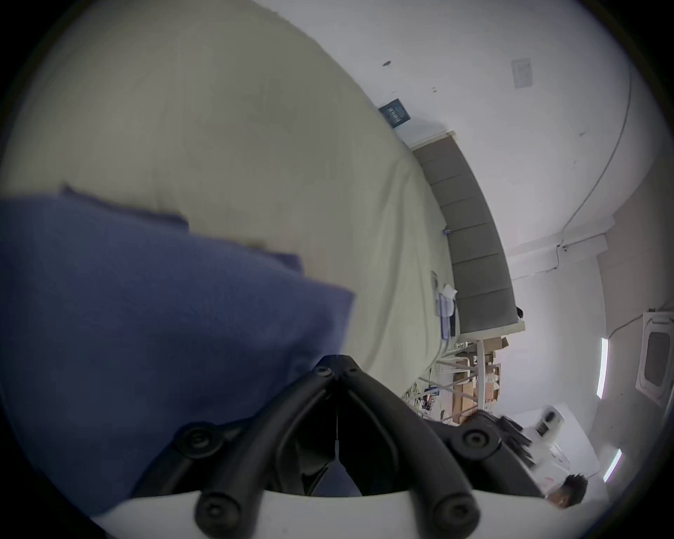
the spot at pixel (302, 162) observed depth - 22cm.
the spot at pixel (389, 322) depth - 30cm.
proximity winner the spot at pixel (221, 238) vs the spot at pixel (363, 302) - The spot at pixel (221, 238).
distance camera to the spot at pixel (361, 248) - 29cm.
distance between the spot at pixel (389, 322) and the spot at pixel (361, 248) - 12cm.
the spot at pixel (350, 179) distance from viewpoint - 31cm.
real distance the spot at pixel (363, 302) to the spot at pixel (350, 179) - 20cm.
